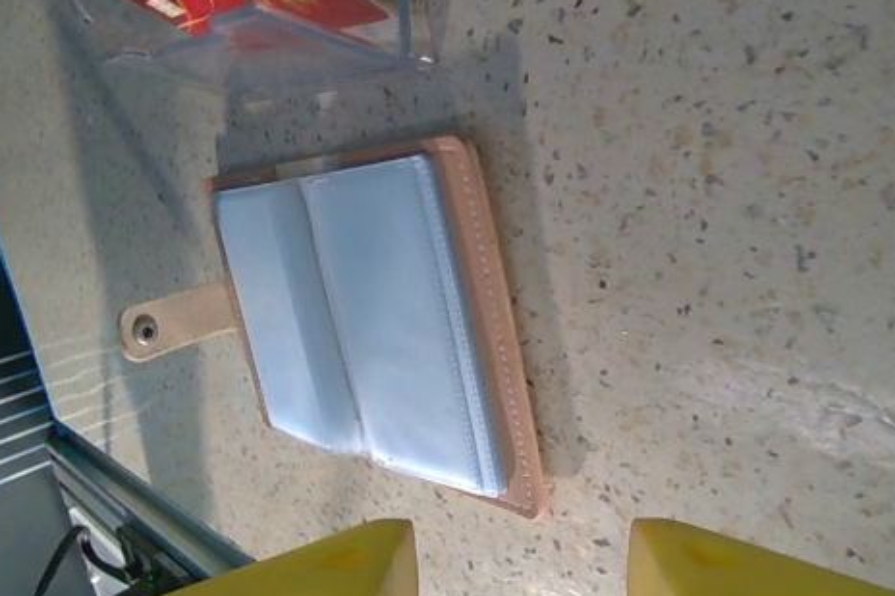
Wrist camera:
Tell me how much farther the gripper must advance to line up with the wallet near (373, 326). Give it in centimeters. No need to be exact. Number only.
13

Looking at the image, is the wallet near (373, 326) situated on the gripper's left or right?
left

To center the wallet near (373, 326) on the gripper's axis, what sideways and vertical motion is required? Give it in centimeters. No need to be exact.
left 4, down 4

